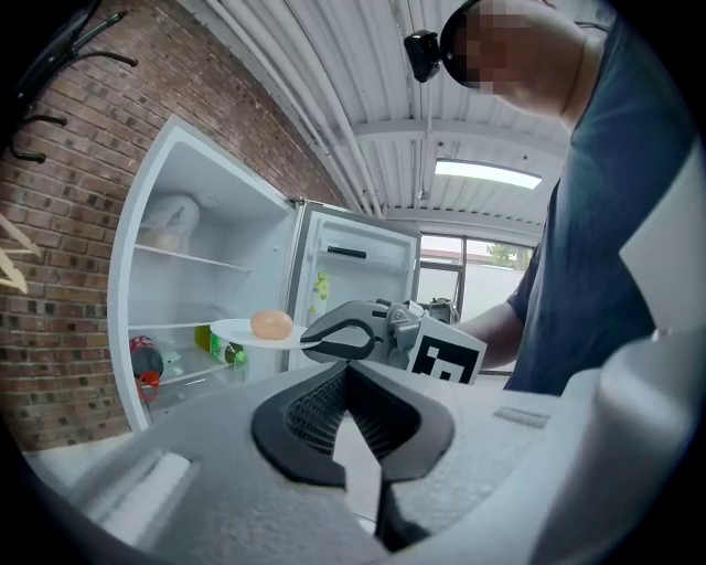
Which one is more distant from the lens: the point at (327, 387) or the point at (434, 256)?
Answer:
point at (434, 256)
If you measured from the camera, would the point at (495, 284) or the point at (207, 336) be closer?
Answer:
point at (207, 336)
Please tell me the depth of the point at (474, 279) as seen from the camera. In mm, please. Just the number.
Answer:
2998
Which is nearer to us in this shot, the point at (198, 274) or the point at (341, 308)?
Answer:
point at (341, 308)
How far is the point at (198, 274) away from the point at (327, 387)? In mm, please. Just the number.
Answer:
866
